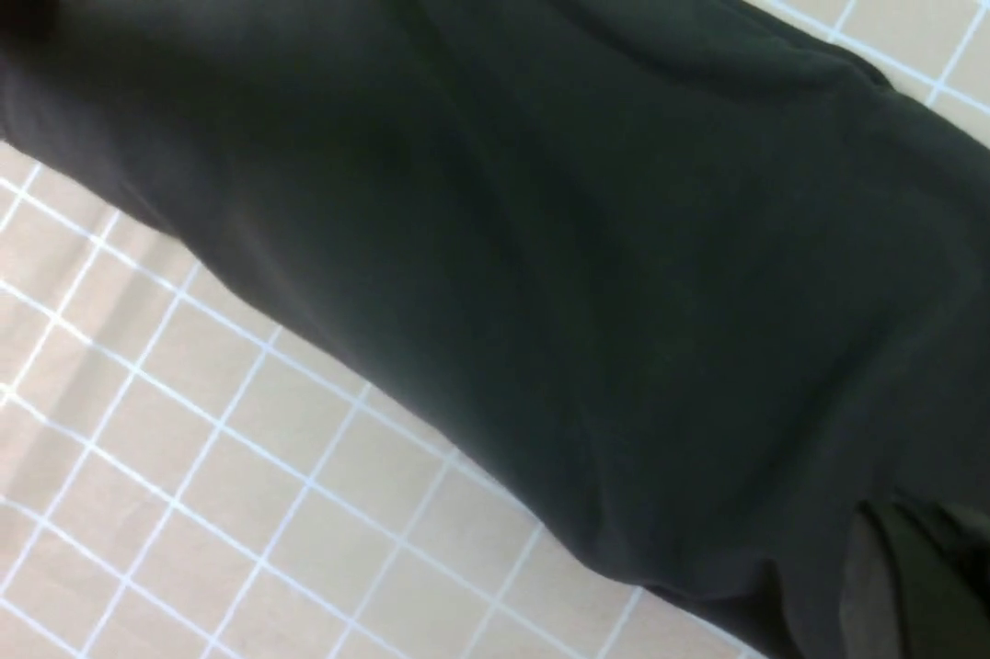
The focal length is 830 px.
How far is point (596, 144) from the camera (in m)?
0.333
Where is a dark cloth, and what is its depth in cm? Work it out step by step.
Position in the image: (607, 214)
Edges: (489, 471), (808, 36)
Apparent size = sqrt((808 - 489)^2 + (471 - 36)^2) = 539 px
Physical size: about 21.7 cm
Depth = focal length * physical size / apparent size = 830 * 21.7 / 539 = 33.4 cm
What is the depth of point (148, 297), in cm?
36.6
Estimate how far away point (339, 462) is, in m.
0.353
